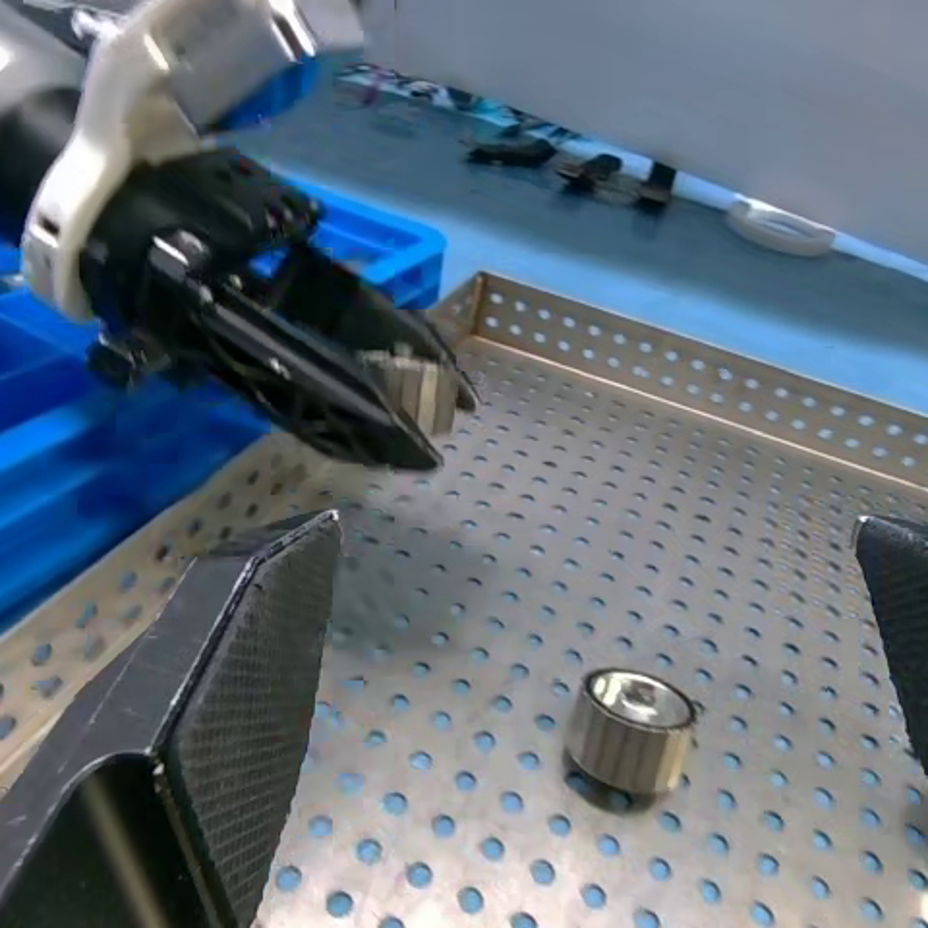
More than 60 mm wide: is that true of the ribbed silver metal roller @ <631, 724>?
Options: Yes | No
No
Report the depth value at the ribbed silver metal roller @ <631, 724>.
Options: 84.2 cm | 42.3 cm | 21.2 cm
21.2 cm
